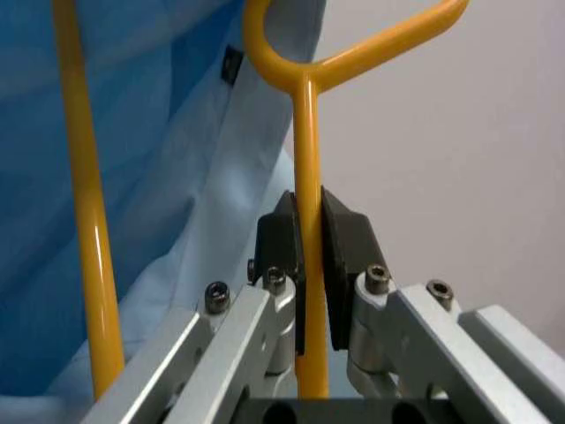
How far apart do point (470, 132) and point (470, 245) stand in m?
0.165

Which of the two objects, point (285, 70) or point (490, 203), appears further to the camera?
point (490, 203)

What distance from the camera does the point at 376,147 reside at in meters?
0.591

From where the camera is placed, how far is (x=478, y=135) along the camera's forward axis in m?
0.554

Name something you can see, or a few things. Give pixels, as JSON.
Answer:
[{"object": "shirt", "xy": [151, 98]}]

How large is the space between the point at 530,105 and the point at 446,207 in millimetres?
205

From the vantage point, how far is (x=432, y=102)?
1.861 feet

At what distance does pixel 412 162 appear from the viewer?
0.579m

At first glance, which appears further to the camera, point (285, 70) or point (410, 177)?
point (410, 177)

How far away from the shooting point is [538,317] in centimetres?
54.1

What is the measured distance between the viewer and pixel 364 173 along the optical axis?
59.7 cm

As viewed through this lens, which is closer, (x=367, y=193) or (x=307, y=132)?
(x=307, y=132)

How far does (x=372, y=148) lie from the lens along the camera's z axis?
59.3 centimetres

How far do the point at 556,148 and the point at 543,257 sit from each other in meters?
0.155

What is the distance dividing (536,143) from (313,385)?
2.135ft

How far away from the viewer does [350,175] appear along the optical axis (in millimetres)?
601

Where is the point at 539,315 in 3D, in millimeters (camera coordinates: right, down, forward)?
(497, 147, 541)

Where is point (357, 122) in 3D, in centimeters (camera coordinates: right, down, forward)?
(16.1, -14.2, 59.7)
